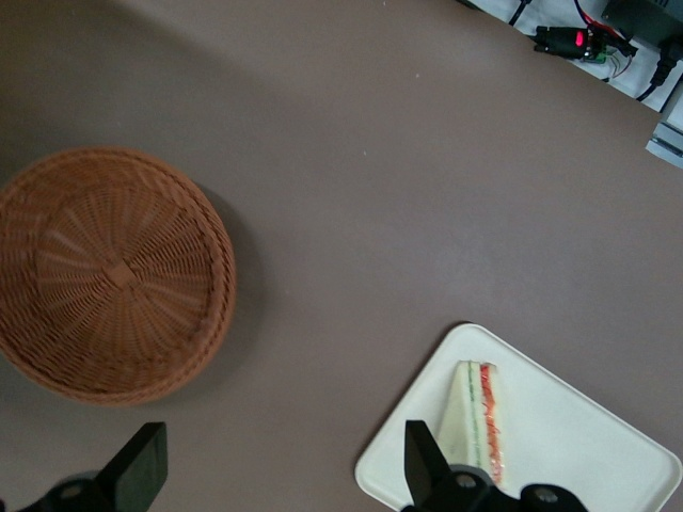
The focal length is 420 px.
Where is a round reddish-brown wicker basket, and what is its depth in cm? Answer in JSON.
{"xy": [117, 260], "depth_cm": 49.3}
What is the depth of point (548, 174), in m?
0.510
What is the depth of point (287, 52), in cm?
49.3
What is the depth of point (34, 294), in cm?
49.3
